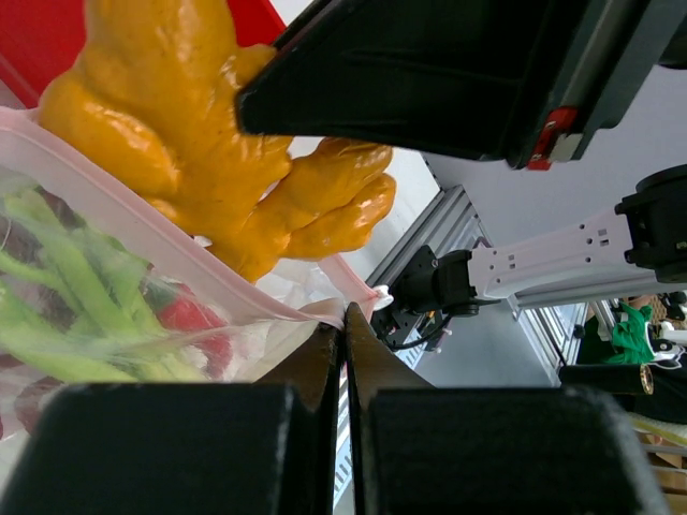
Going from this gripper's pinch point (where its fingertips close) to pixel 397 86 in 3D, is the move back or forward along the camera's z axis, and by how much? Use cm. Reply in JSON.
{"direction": "back", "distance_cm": 2.3}

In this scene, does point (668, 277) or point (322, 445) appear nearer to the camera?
point (322, 445)

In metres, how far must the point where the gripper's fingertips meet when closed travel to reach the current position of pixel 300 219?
0.04

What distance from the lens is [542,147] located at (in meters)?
0.13

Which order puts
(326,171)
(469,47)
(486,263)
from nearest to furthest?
1. (469,47)
2. (326,171)
3. (486,263)

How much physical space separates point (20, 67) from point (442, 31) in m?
0.34

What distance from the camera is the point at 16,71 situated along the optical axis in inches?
12.11

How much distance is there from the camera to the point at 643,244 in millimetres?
379

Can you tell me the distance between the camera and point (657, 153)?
25.85 inches

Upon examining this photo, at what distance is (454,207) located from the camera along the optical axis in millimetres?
818

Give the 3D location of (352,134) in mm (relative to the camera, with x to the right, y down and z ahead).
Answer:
(2, -41, 136)

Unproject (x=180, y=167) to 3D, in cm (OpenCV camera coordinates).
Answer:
(-5.4, -3.0, 13.5)

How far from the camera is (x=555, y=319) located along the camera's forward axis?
1035 millimetres

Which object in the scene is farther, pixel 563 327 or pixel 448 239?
pixel 563 327

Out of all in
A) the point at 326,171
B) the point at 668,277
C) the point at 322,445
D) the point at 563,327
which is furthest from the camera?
the point at 563,327

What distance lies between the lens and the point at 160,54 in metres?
0.11

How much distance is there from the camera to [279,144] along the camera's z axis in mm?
143

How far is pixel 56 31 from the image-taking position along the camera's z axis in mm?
389

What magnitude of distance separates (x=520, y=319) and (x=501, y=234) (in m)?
0.19

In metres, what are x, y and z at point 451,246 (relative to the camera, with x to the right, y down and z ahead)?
(0.194, -0.028, 0.782)

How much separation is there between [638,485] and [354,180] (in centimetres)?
14.0

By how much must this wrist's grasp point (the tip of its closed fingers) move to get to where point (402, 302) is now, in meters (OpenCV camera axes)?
(0.083, 0.043, 0.472)

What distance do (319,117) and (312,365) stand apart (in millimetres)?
80

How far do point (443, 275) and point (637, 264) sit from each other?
0.24 m

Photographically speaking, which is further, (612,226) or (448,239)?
(448,239)

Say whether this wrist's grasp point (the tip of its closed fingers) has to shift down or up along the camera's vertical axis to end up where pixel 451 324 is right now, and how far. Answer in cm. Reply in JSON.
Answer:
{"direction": "down", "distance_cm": 9.2}

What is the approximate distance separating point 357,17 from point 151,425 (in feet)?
0.37
